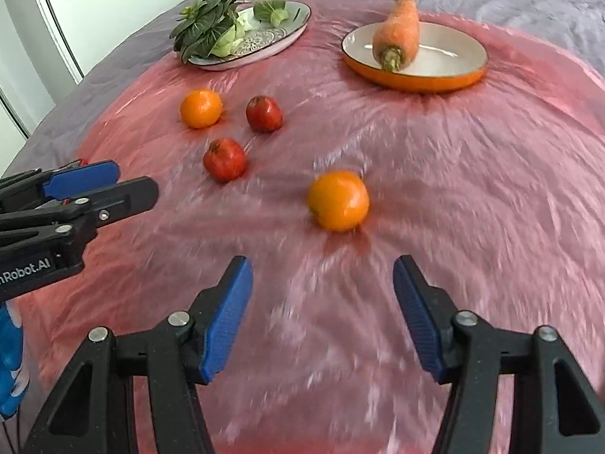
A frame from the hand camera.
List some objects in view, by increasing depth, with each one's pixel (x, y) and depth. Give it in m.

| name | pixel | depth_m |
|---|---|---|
| orange fruit | [338, 201] | 0.171 |
| red fruit | [224, 159] | 0.208 |
| red fruit | [264, 114] | 0.237 |
| orange fruit | [201, 108] | 0.251 |
| white orange-rimmed plate | [448, 59] | 0.288 |
| white patterned plate | [263, 41] | 0.392 |

